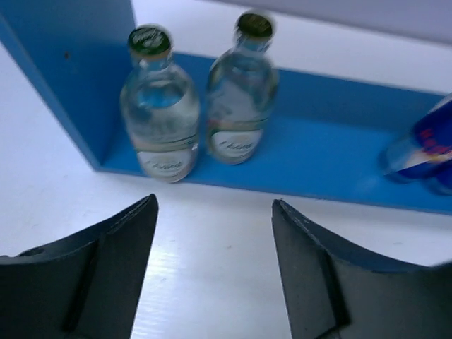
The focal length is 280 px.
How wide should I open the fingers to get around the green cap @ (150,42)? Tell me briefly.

Around 2.6 centimetres, I'd say.

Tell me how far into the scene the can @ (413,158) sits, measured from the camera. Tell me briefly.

I'd estimate 30.0 centimetres.

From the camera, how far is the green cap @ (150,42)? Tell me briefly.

It's 17.5 centimetres away.

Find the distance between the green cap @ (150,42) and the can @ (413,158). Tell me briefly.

The distance is about 29.2 centimetres.

